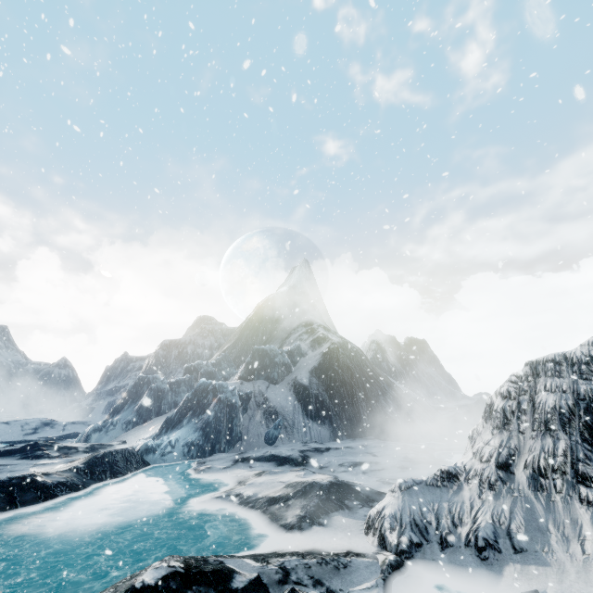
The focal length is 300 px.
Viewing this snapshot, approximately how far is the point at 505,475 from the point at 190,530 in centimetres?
959

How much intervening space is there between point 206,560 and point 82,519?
8.59 metres

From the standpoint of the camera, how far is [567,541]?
6297 mm

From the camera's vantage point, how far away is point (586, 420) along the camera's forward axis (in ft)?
25.5

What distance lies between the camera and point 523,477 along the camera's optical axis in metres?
7.75

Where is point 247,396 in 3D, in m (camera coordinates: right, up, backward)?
(-4.85, -9.93, -29.55)

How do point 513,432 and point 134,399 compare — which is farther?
point 134,399

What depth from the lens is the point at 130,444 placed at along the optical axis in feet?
90.0

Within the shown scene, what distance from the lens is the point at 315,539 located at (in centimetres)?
808

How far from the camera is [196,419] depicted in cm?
2523

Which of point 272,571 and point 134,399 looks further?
point 134,399

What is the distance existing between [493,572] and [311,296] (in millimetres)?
54201

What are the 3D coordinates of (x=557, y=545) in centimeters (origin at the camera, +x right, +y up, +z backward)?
(554, -528, -630)

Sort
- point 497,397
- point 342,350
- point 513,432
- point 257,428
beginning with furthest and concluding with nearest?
point 342,350 → point 257,428 → point 497,397 → point 513,432

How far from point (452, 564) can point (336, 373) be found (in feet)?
82.7

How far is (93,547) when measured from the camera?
8664mm

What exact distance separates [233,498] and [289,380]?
68.1ft

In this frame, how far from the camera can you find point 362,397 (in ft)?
97.3

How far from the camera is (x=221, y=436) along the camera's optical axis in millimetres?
23828

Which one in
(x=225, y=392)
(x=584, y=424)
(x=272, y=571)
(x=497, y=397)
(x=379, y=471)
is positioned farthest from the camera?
(x=225, y=392)

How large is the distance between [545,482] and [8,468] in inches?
1057

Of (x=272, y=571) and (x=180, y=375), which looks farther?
(x=180, y=375)

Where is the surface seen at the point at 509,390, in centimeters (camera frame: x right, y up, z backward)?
(703, -311, -980)
